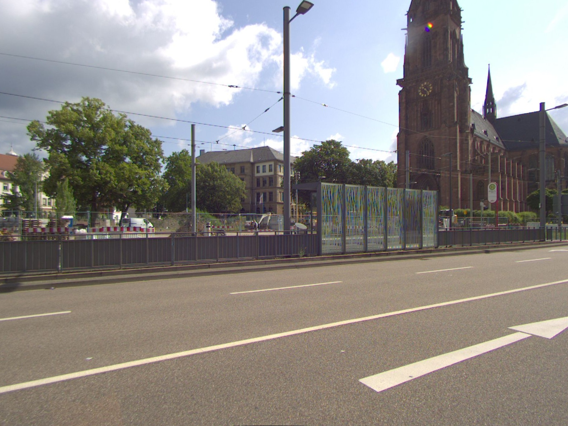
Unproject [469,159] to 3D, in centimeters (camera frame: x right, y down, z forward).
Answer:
(4220, -1171, 8130)

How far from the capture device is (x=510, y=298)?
21.7 feet

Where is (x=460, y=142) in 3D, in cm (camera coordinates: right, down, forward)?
(3976, -1527, 8017)

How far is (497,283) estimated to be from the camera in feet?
26.6

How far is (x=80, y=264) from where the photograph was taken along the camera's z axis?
29.1ft

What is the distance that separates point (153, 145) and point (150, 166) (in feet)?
14.3

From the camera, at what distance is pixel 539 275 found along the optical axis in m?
9.13

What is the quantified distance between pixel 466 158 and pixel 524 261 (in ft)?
249

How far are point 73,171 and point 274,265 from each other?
51701 millimetres

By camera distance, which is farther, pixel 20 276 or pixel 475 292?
pixel 20 276

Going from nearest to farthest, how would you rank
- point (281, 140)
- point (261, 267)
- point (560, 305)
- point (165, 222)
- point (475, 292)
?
point (560, 305)
point (475, 292)
point (261, 267)
point (281, 140)
point (165, 222)

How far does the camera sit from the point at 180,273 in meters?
9.68

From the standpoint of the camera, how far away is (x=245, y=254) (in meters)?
11.5

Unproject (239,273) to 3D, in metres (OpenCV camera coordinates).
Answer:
(-1.27, 1.65, 9.89)

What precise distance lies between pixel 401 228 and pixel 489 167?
75.8 metres

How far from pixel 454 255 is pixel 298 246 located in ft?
23.2

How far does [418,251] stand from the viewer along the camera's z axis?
15.9 metres

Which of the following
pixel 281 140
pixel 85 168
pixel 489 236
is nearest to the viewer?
pixel 281 140

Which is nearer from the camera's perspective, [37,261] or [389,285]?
[389,285]

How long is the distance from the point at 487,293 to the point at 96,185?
59.0 m

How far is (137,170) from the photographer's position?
55.1m

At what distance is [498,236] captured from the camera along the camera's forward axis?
2042cm
